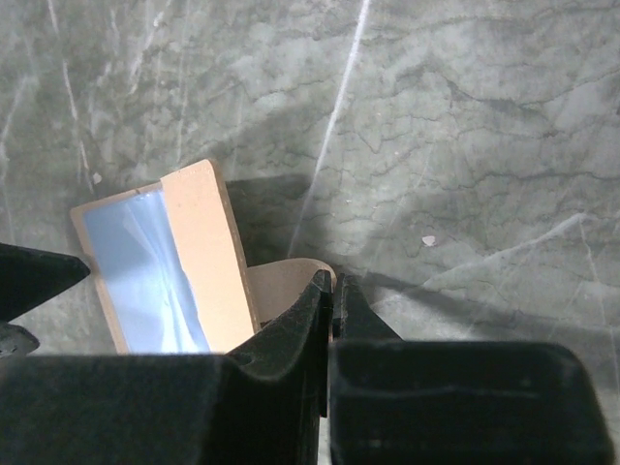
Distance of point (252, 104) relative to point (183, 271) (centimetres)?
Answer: 8.6 centimetres
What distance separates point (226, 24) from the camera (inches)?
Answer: 6.4 inches
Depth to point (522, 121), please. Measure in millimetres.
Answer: 109 millimetres
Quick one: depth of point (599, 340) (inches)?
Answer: 4.4 inches
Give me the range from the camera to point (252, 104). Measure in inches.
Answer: 6.6 inches
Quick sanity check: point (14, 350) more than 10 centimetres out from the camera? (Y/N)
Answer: Y
